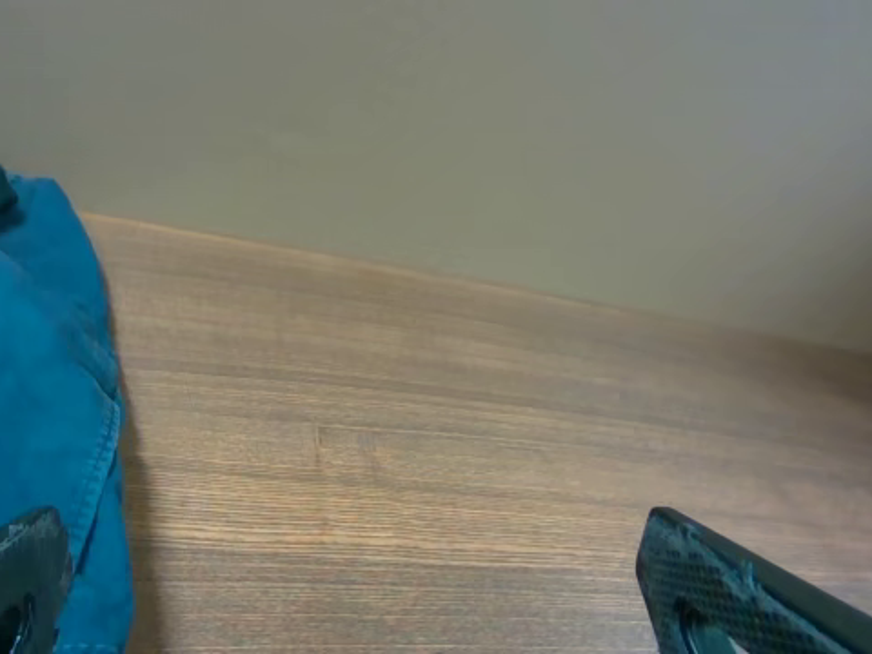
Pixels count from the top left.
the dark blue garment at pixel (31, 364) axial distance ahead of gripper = 17.6 centimetres.
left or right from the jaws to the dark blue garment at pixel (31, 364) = Left.
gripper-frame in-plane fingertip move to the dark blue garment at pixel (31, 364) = 15.8 centimetres to the left, 6.8 centimetres down.
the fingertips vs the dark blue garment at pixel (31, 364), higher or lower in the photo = Lower.
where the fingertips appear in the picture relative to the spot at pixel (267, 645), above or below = Above.
